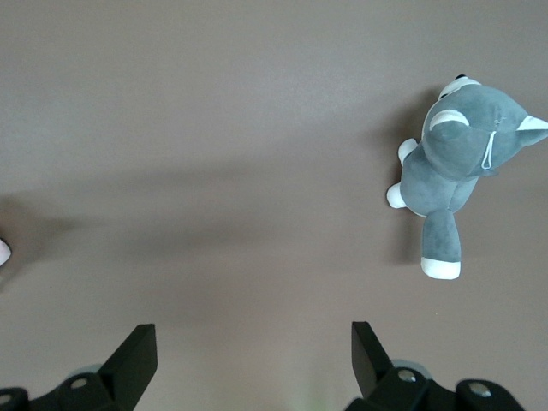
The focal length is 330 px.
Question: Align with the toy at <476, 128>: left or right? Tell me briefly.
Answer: Right!

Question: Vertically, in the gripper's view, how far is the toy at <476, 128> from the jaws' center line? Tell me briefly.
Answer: Jog 12.4 cm up.

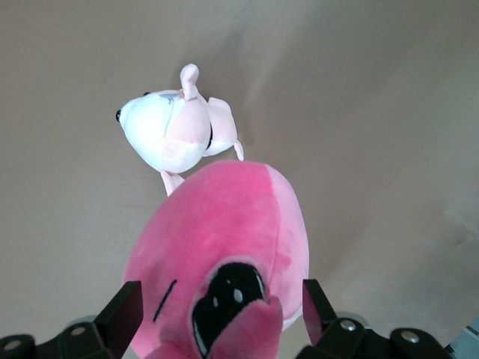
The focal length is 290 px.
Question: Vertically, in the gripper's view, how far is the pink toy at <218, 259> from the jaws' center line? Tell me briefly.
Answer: Jog 2.3 cm up.

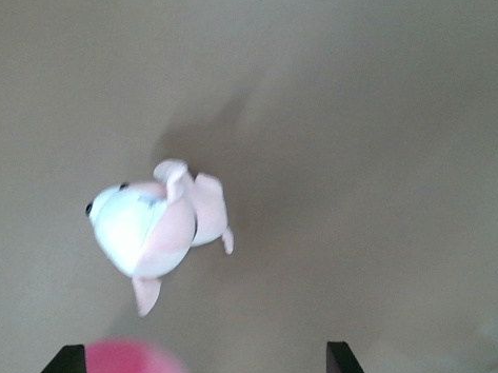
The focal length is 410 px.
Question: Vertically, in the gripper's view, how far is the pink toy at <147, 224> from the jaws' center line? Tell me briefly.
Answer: Jog 0.8 cm up.

